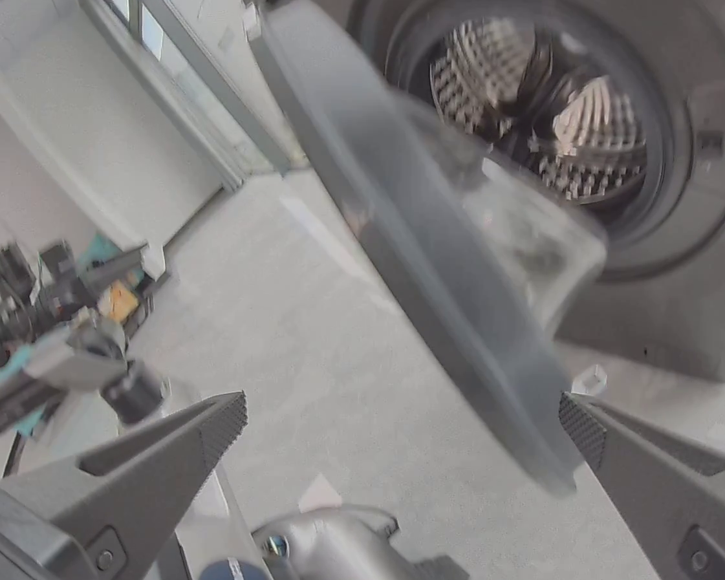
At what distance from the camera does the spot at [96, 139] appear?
260.8 cm.
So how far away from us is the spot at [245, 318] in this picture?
146.7 cm.
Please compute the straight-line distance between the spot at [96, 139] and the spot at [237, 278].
249.7 cm.
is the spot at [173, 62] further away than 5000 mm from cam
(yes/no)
No.
